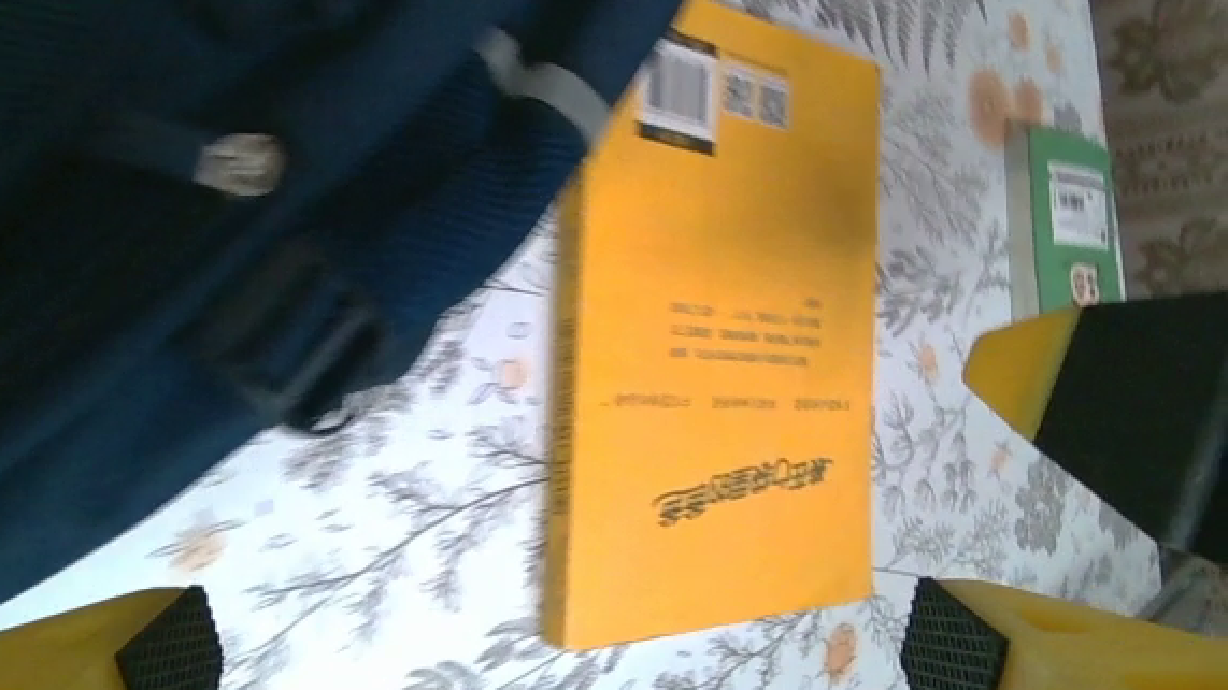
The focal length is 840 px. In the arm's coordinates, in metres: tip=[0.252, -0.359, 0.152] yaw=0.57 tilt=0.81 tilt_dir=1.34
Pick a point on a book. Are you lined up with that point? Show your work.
Book: at (715, 302)
Spot straight below the gripper: (227, 498)
Gap right in the image ~ 0.151 m
Gap up in the image ~ 0.053 m
Image right, in the arm's axes = (cos(yaw), sin(yaw)) = (cos(0.57), sin(0.57)) = (0.842, 0.540)
Image up, in the arm's axes = (-sin(yaw), cos(yaw)) = (-0.540, 0.842)
Move = gap right * image right + gap up * image up = 0.151 * (0.842, 0.540) + 0.053 * (-0.540, 0.842) = (0.099, 0.126) m
Goal = tip + move = (0.252, -0.359) + (0.099, 0.126) = (0.351, -0.233) m
Length of the move = sqrt(0.099**2 + 0.126**2) = 0.160 m
Lined up (within 0.02 m)? 0.160 >= 0.02, so no
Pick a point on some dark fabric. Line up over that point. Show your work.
Dark fabric: at (39, 398)
Spot straight below the gripper: (227, 498)
Gap right in the image ~ -0.044 m
Gap up in the image ~ 0.026 m
Image right, in the arm's axes = (cos(yaw), sin(yaw)) = (cos(0.57), sin(0.57)) = (0.842, 0.540)
Image up, in the arm's axes = (-sin(yaw), cos(yaw)) = (-0.540, 0.842)
Move = gap right * image right + gap up * image up = -0.044 * (0.842, 0.540) + 0.026 * (-0.540, 0.842) = (-0.051, -0.002) m
Goal = tip + move = (0.252, -0.359) + (-0.051, -0.002) = (0.201, -0.361) m
Length of the move = sqrt((-0.051)**2 + (-0.002)**2) = 0.051 m
Lined up already (within 0.02 m)? 0.051 >= 0.02, so no
